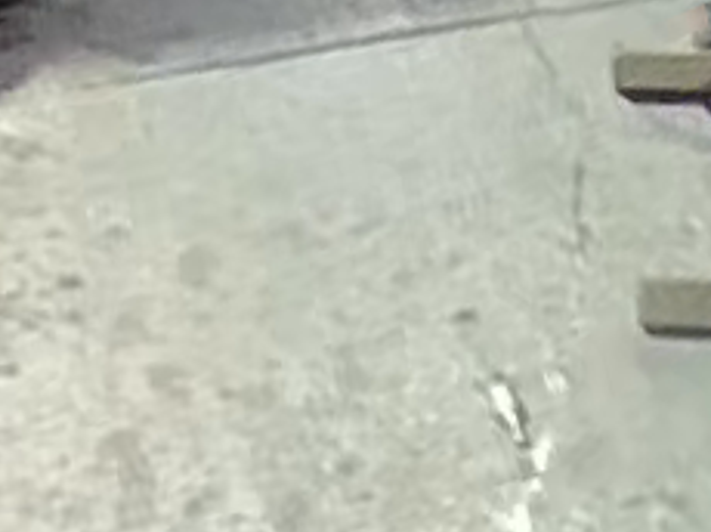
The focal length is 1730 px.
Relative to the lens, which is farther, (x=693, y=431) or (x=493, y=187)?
(x=493, y=187)

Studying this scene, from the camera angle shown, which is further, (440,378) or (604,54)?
(604,54)

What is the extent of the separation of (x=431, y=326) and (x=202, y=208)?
0.606 ft

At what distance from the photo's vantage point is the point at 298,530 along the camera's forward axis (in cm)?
94.4

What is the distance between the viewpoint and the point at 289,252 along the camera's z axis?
43.30 inches

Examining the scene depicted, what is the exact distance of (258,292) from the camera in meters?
1.07

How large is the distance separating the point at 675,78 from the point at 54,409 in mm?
460

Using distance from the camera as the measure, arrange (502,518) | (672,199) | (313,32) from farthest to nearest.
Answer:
(313,32), (672,199), (502,518)

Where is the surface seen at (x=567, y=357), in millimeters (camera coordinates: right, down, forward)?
(124, 54, 1018)

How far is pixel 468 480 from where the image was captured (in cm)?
96.6

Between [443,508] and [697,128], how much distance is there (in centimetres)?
34.4

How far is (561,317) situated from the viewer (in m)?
1.04

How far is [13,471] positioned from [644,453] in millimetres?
348

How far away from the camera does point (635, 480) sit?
3.129 feet

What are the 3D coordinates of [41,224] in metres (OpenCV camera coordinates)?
(-0.198, -0.027, 1.126)

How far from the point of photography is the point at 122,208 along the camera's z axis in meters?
1.14

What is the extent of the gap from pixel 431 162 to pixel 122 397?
0.864 feet

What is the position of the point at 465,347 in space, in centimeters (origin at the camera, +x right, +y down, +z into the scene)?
(6.5, 4.8, 102.7)

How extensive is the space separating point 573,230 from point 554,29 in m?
0.20

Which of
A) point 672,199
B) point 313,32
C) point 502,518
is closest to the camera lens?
point 502,518

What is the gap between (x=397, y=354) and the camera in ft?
3.38

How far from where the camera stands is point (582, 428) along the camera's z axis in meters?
0.98

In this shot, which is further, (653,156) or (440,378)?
(653,156)
